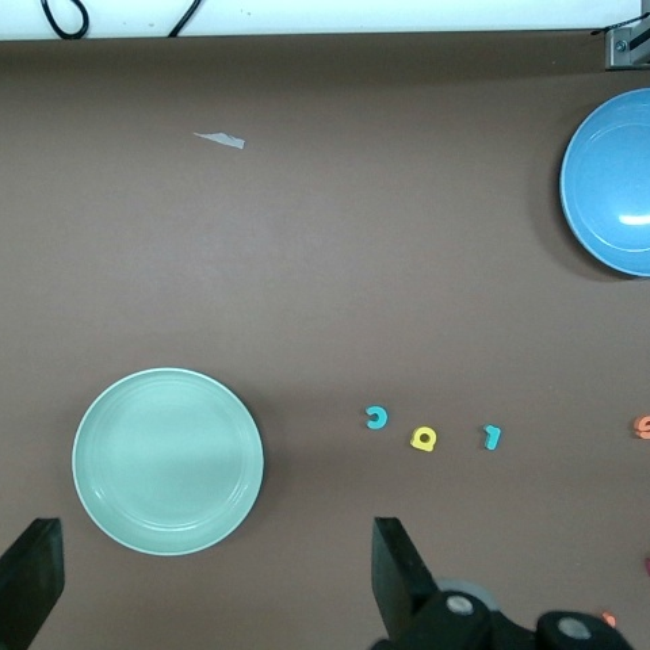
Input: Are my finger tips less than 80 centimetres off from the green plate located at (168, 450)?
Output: yep
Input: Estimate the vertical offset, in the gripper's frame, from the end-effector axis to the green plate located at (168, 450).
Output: 10.1 centimetres down
